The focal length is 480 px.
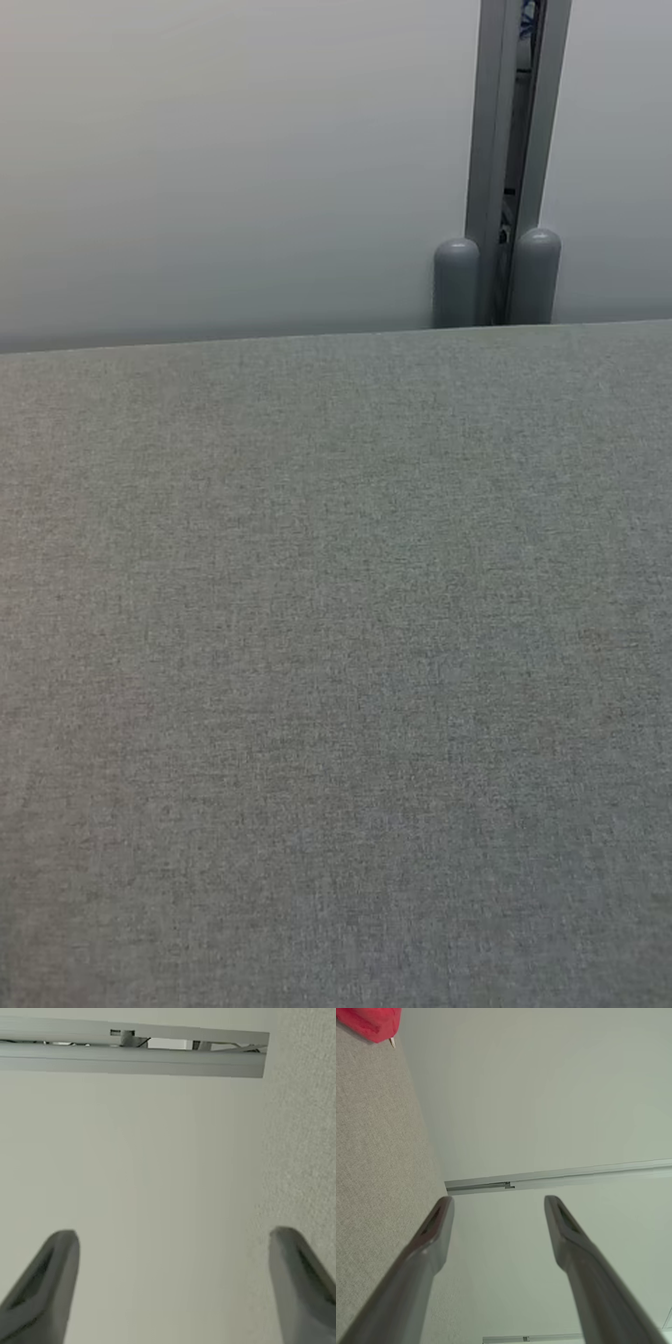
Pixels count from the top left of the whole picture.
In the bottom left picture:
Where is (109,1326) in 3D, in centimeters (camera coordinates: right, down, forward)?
(-11.3, 28.7, 89.2)

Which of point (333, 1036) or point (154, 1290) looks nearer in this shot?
point (333, 1036)

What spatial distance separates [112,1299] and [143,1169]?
265 millimetres

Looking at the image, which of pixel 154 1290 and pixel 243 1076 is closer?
pixel 243 1076

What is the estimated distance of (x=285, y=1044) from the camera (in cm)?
35.3

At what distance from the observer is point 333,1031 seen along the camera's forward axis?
0.256m

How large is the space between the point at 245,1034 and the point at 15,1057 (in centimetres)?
33.3

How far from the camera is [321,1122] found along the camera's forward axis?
0.262 metres

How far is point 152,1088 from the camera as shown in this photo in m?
0.717

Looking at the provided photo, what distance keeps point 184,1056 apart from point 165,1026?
51 mm

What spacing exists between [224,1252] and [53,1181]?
32.1 cm

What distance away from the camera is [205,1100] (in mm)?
731

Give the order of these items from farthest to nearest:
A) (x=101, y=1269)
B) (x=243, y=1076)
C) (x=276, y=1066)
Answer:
1. (x=101, y=1269)
2. (x=243, y=1076)
3. (x=276, y=1066)

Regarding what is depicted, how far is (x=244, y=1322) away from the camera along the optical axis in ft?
1.347

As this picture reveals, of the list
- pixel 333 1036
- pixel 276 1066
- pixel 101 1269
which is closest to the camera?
pixel 333 1036

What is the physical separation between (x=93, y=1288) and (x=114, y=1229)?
130 mm

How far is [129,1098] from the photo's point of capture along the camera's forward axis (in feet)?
2.363

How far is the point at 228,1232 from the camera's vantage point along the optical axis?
0.822m

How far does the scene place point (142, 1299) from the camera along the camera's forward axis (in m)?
0.871

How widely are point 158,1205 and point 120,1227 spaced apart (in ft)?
0.251

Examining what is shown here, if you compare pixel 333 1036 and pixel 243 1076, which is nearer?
pixel 333 1036

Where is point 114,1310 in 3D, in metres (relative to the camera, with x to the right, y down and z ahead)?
(-0.100, 0.253, 0.877)

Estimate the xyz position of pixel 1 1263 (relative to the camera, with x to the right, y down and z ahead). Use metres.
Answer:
(-0.289, 0.152, 0.815)
